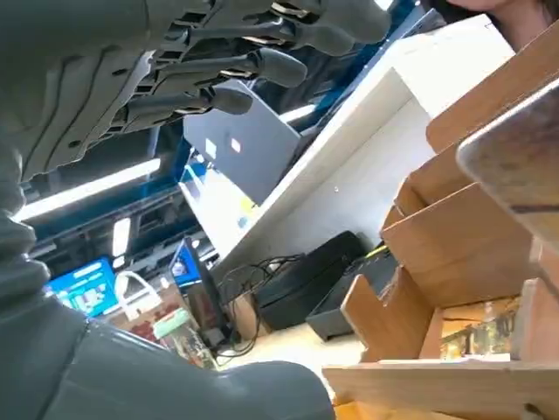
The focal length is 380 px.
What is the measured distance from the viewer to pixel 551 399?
3.02 inches

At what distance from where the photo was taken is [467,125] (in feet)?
0.71

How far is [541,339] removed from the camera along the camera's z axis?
8.6cm

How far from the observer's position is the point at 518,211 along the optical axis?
0.186 ft

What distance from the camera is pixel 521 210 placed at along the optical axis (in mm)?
57

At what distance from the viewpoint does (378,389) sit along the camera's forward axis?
13.8cm

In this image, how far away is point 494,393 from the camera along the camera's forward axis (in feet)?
0.29

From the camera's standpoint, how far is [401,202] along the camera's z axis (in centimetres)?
22.9

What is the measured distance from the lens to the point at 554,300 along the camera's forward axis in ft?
0.31
